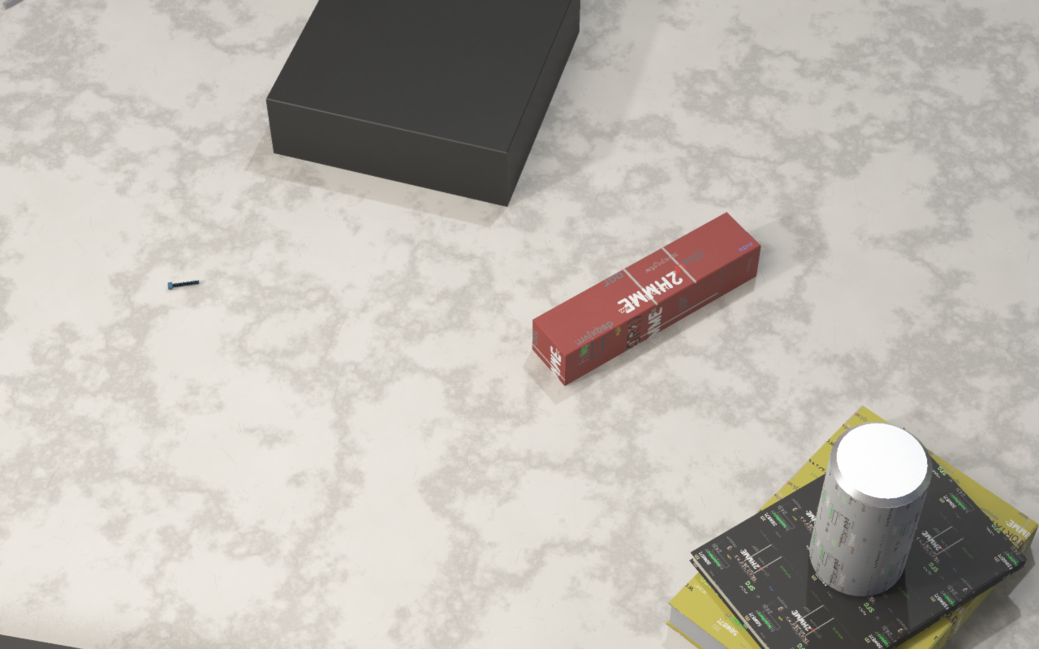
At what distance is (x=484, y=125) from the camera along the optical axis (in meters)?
1.575

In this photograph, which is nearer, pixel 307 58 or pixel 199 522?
pixel 199 522

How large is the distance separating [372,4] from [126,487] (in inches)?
18.91

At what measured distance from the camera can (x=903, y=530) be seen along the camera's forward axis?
1.273 metres

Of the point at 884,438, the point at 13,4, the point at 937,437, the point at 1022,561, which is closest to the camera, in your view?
the point at 884,438

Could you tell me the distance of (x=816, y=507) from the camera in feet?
4.533

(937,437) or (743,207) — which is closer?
(937,437)

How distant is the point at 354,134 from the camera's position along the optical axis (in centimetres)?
159.5

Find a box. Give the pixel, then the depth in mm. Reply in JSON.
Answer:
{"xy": [644, 298], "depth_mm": 1500}

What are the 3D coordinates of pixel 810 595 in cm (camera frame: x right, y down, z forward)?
(20.0, 18.6, 133.8)

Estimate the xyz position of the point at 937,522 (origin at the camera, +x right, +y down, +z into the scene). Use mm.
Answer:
(295, 139, 1374)

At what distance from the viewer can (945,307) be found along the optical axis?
1.544 metres

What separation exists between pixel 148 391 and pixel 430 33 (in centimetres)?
39.1

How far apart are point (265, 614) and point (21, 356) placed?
12.11 inches

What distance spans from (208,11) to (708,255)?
53.3 cm

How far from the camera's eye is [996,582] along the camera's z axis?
4.444 ft

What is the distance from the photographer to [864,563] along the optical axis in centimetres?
129.8

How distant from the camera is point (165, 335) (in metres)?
1.528
